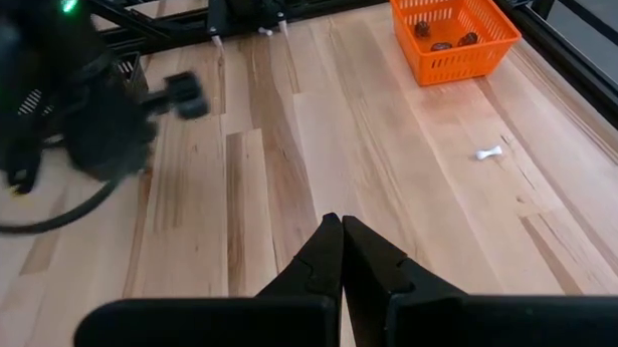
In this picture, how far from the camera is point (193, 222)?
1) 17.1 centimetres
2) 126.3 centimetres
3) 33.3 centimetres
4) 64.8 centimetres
3)
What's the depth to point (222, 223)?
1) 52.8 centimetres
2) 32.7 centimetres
2)
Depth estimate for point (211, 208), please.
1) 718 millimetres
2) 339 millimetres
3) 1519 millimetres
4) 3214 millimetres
2)
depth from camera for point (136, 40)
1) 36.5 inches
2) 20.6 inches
2)
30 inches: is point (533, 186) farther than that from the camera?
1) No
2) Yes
1)
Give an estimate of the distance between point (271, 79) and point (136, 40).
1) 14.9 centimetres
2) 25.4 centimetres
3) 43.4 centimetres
2)
